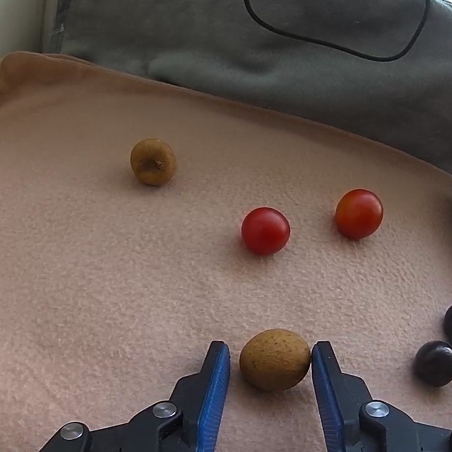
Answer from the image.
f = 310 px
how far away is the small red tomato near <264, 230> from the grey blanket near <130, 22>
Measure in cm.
24.6 cm or so.
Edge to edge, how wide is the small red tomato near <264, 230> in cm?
2.5 cm, roughly.
